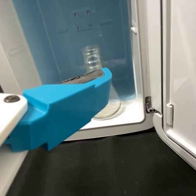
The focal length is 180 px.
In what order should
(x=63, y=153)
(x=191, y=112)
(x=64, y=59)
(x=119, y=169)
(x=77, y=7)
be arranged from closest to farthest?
(x=191, y=112), (x=119, y=169), (x=63, y=153), (x=77, y=7), (x=64, y=59)

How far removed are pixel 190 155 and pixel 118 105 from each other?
178 millimetres

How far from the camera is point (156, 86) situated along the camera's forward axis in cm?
27.6

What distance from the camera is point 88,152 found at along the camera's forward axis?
0.331 meters

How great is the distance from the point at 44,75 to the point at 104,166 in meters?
0.248

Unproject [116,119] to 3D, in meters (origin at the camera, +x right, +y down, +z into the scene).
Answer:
(0.036, 0.042, 0.355)

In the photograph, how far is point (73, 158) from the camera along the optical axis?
1.068ft

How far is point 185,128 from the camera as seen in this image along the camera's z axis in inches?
9.94

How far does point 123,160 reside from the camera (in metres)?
0.299

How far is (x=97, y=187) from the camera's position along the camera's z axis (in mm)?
266

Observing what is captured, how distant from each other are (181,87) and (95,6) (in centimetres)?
30.0

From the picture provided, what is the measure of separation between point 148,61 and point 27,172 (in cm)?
27.9

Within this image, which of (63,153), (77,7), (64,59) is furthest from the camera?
(64,59)

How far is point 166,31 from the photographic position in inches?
8.70

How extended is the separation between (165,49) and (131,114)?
16.1cm

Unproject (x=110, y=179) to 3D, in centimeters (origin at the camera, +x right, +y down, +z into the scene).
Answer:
(1.8, 12.4, 27.3)

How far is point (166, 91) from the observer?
10.12 inches

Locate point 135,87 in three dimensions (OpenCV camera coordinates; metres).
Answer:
(0.079, -0.021, 0.378)

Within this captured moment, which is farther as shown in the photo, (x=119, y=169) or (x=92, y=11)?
(x=92, y=11)

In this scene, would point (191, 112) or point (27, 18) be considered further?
point (27, 18)

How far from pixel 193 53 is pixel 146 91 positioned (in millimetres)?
112

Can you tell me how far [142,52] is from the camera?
274 mm

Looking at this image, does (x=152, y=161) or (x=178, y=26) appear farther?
(x=152, y=161)
